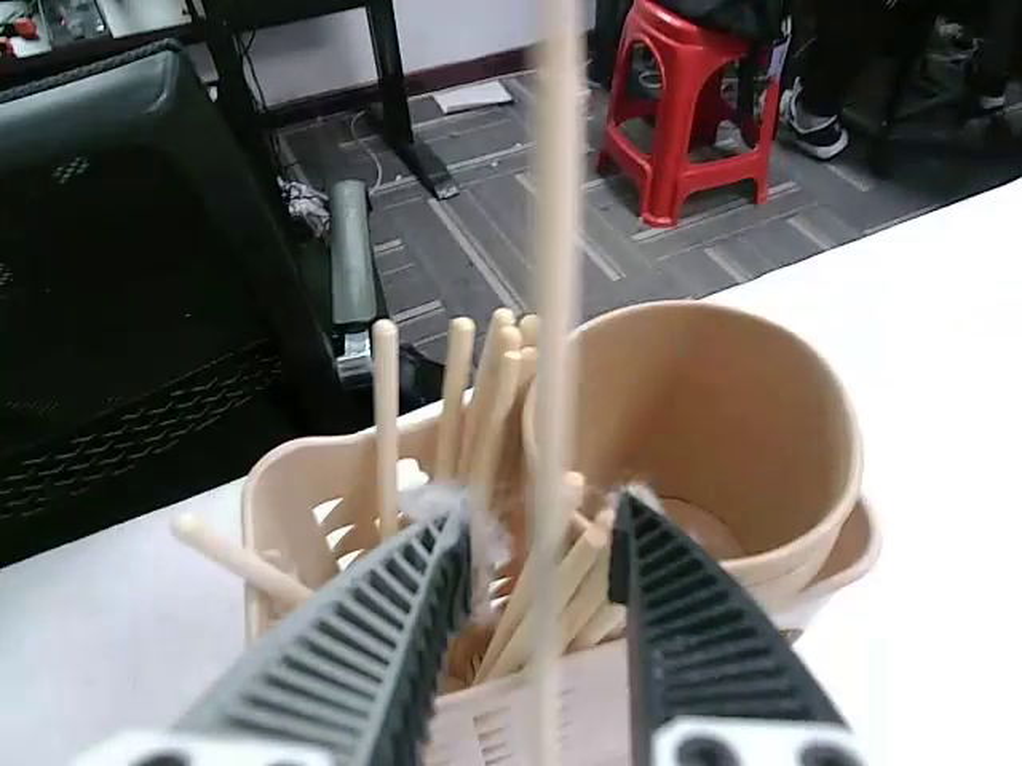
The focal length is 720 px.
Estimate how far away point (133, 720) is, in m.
0.276
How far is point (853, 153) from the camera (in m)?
1.688
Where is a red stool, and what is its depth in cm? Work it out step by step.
Pixel: (690, 55)
Endpoints: (673, 226), (709, 31)
Apparent span = √((709 - 673)² + (226 - 31)²) = 198 px
Real span ≈ 38.5 cm
Distance = focal length × real span / apparent span = 720 × 38.5 / 198 = 140.0 cm
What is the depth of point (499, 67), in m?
2.076
